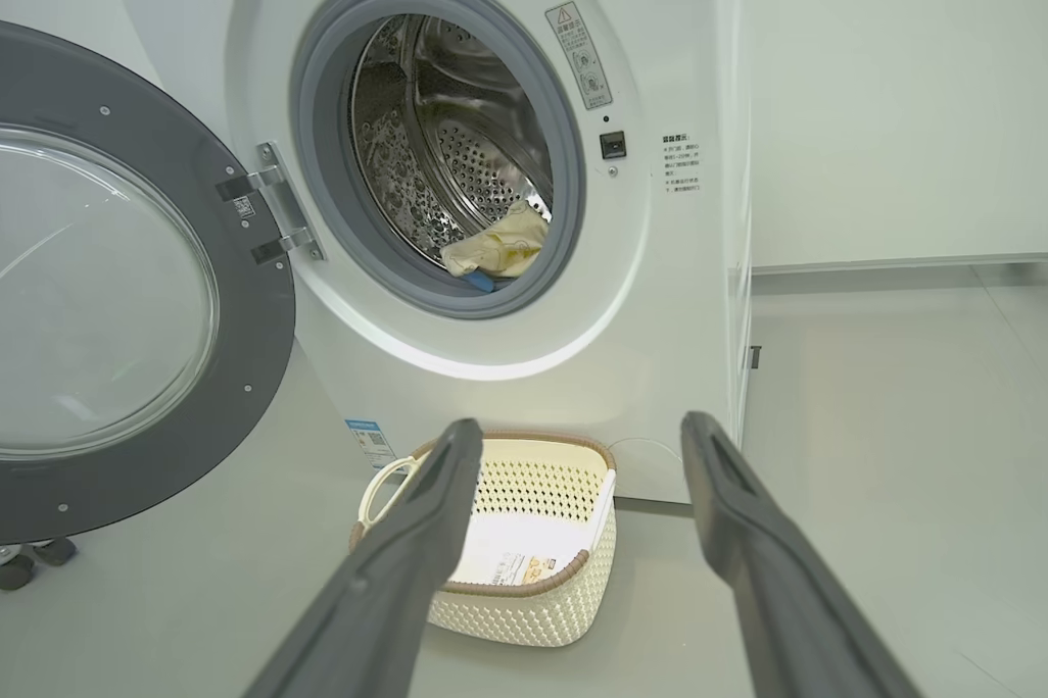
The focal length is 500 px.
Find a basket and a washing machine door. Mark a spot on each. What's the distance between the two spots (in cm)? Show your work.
Basket: at (542, 491), depth ≈ 69.1 cm
Washing machine door: at (74, 295), depth ≈ 43.8 cm
Difference across the image ≈ 47.2 cm
Depth difference = 69.1 - 43.8 = 25.3 cm
Total distance = √(difference across the image² + depth difference²) = √(47.2² + 25.3²) = 53.6 cm
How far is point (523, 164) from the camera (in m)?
0.811
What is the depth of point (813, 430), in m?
0.768
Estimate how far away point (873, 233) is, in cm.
101.5
